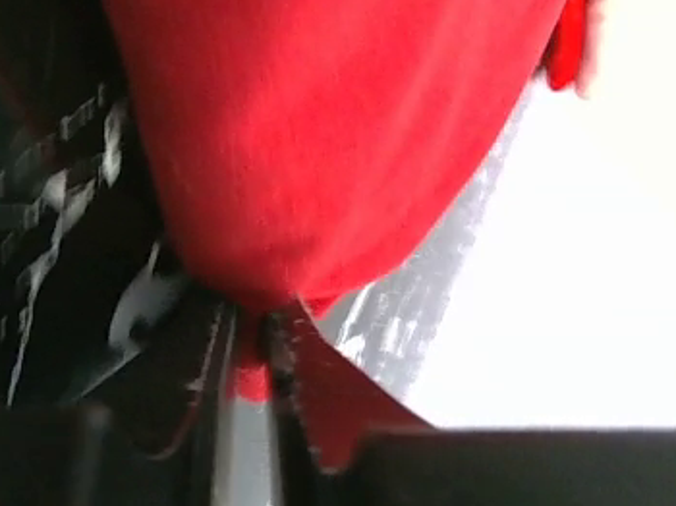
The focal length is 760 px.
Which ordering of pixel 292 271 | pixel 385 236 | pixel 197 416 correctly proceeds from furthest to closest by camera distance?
pixel 385 236, pixel 292 271, pixel 197 416

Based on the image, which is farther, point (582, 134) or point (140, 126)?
point (582, 134)

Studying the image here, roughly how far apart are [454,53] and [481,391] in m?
0.48

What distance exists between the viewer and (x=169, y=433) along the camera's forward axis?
0.245 feet

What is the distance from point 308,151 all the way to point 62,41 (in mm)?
42

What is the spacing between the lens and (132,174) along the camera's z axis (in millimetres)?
109

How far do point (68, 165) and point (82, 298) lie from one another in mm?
24

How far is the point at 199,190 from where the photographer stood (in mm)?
107

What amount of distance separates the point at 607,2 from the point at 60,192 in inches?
18.38

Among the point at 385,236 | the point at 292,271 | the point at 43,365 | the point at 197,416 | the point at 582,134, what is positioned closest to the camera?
the point at 197,416

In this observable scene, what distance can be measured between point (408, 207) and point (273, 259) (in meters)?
0.05

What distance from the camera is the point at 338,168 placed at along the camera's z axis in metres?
0.12

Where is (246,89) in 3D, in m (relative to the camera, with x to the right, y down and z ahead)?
(-0.012, -0.021, 0.095)

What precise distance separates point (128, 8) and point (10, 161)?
0.074ft

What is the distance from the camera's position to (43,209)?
0.09 metres

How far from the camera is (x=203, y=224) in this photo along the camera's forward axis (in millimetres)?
115

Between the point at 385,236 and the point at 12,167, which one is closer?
the point at 12,167

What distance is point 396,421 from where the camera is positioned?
3.25 inches

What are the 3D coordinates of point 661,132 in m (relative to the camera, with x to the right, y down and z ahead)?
(0.267, -0.101, 0.648)

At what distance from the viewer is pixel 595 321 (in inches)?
23.91

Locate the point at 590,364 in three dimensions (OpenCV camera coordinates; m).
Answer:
(0.189, 0.083, 0.598)

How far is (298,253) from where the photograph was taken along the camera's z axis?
0.13 m

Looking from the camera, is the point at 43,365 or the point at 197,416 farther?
the point at 43,365
